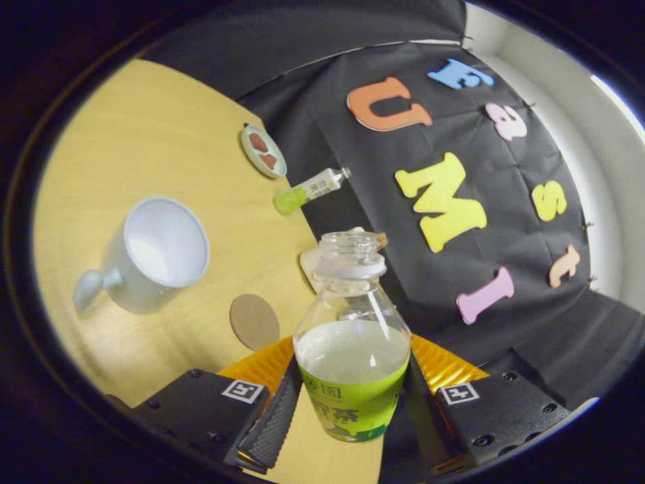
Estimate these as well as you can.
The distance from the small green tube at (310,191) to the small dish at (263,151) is 0.242 m.
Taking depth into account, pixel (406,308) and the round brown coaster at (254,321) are 0.613 m apart.
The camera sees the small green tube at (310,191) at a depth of 0.514 m.
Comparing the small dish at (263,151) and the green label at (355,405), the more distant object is the small dish.
